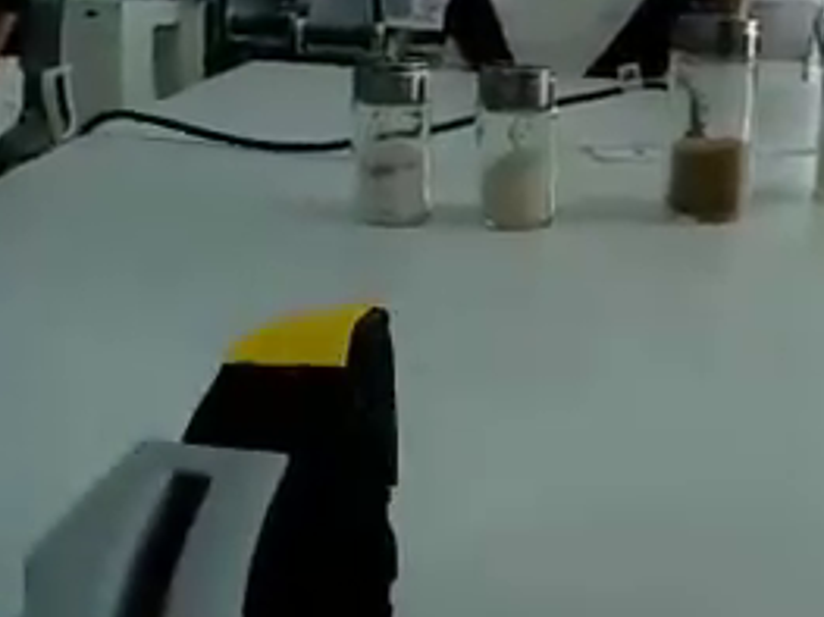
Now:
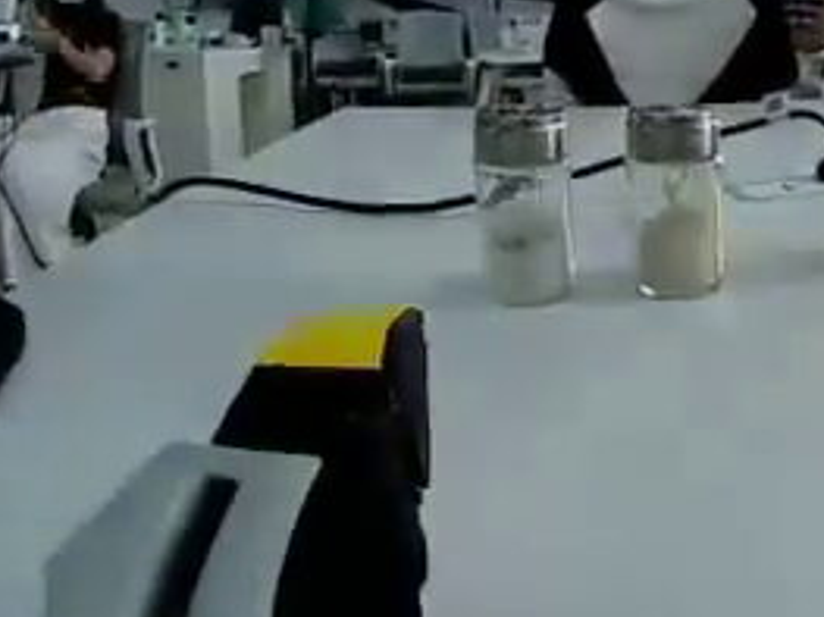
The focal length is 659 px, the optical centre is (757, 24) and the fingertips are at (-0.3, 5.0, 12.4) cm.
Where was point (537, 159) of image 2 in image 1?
[401, 99]
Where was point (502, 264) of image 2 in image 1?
[368, 189]
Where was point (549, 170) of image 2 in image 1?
[411, 110]
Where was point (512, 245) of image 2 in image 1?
[377, 172]
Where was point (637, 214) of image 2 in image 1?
[485, 157]
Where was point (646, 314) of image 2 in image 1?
[488, 243]
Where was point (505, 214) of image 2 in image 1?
[376, 149]
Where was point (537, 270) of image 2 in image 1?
[396, 195]
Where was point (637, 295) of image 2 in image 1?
[481, 226]
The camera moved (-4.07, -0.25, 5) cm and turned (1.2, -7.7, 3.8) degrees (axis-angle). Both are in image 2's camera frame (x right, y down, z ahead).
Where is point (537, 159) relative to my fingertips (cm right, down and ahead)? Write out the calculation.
Match in image 1: (401, 99)
Lens distortion: too large to triangulate
Depth by eye ≈ 26.9 cm
Right of the camera ≈ -9.5 cm
Down from the camera ≈ 5.8 cm
Offset = (right, down, depth) - fingertips = (-9.5, 5.8, 26.9) - (-0.3, 5.0, 12.4) = (-9.2, 0.8, 14.5) cm
Would the fingertips close on that exact spot? no
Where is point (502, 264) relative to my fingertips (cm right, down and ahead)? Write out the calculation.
Match in image 1: (368, 189)
Lens distortion: too large to triangulate
Depth by eye ≈ 26.3 cm
Right of the camera ≈ -11.3 cm
Down from the camera ≈ 10.6 cm
Offset = (right, down, depth) - fingertips = (-11.3, 10.6, 26.3) - (-0.3, 5.0, 12.4) = (-11.0, 5.6, 13.9) cm
Would the fingertips close on that exact spot? no
